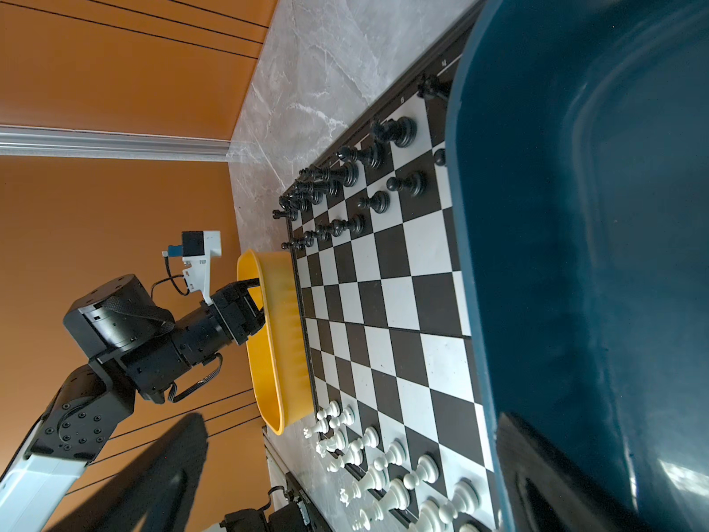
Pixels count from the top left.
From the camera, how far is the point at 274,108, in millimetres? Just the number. 449
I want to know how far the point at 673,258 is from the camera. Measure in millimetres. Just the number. 112
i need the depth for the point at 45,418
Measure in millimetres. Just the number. 299
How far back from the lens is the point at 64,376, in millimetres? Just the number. 635
